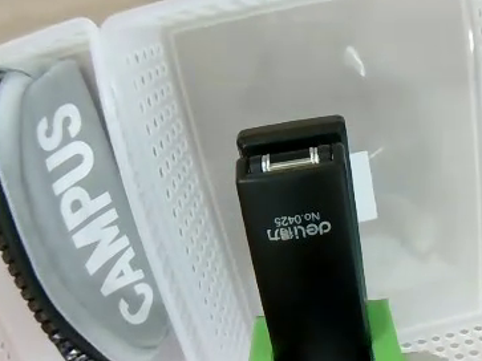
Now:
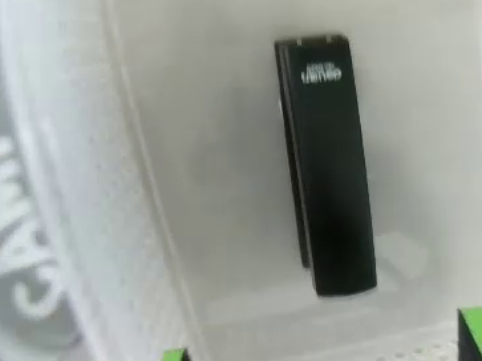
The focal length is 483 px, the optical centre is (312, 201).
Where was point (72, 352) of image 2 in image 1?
[163, 348]
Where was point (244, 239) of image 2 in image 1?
hidden
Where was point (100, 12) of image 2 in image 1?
[175, 96]
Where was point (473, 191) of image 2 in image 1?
[465, 222]
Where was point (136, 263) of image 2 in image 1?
[211, 284]
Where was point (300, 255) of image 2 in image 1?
hidden
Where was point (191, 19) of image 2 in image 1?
[247, 101]
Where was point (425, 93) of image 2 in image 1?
[427, 151]
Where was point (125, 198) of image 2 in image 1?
[202, 237]
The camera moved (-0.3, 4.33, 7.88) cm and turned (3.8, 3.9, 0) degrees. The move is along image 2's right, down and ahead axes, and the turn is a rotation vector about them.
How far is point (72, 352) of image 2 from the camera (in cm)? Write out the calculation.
Same point in image 1: (163, 348)
Lens distortion: too large to triangulate
Estimated depth: about 21.0 cm
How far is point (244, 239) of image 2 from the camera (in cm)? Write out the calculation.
Same point in image 1: hidden, so can't triangulate
Estimated depth: about 25.2 cm
